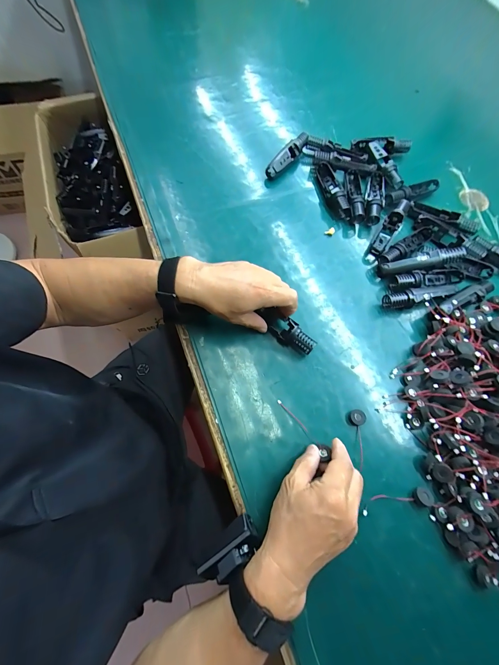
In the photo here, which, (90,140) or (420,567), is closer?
(420,567)

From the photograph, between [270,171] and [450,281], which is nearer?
[450,281]

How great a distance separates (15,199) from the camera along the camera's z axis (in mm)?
1268

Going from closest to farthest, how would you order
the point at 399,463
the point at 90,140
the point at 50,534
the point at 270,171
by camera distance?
the point at 50,534 < the point at 399,463 < the point at 270,171 < the point at 90,140

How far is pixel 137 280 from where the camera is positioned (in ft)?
1.065

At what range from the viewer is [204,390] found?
373mm

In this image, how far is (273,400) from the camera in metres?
0.370

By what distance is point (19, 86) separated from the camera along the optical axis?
106.4 centimetres

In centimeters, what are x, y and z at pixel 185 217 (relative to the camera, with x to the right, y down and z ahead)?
(-11.3, -20.1, 47.1)

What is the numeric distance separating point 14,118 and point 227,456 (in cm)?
150.1

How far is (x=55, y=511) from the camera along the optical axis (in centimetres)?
21.5

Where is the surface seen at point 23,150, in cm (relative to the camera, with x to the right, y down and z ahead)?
(-91.4, -73.7, 108.5)

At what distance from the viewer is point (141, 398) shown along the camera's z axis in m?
0.505

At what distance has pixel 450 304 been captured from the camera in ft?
1.314

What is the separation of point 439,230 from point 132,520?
0.643 m

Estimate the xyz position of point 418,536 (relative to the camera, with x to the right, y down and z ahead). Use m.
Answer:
(0.204, 0.246, 0.324)

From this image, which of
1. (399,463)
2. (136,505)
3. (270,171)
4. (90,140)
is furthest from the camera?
(90,140)

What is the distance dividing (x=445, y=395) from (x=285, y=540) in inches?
10.74

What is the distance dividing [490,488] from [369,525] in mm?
147

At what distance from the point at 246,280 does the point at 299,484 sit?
0.787 feet

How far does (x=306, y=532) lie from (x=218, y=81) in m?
0.891

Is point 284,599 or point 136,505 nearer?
point 284,599

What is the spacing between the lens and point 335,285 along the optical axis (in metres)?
0.441
